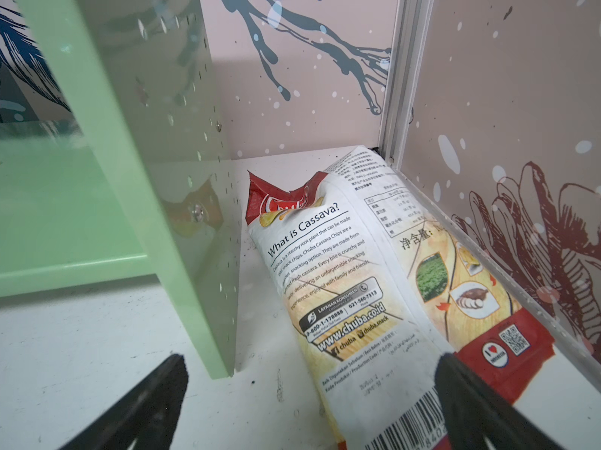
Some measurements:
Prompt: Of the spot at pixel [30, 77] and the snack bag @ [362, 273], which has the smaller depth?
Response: the snack bag @ [362, 273]

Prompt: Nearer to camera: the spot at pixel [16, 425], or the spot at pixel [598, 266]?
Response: the spot at pixel [16, 425]

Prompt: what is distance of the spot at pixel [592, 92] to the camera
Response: ~19.1 centimeters

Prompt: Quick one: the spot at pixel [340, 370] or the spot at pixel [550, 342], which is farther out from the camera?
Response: the spot at pixel [550, 342]

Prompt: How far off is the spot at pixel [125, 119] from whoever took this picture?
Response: ~7.7 centimeters

